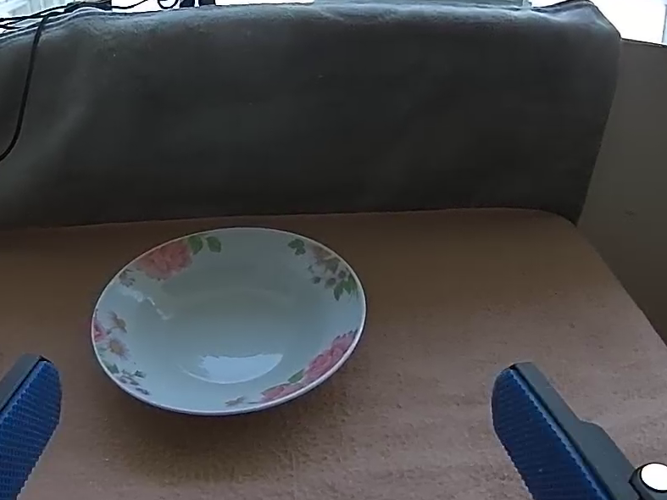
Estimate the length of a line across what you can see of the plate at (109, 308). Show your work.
Physical size ~ 17.9 cm
Edges: (91, 328), (365, 315)
Size in the image = sqrt((365 - 91)**2 + (328 - 315)**2) = 274 px
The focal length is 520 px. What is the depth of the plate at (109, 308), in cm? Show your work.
Distance from the camera = focal length * physical size / size in the image = 520 * 17.9 / 274 = 34.0 cm
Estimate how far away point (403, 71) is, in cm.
38.7
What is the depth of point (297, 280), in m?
0.379
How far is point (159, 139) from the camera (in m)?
0.409
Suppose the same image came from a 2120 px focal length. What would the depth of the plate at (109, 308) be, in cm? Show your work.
Distance from the camera = focal length * physical size / size in the image = 2120 * 17.9 / 274 = 138.5 cm
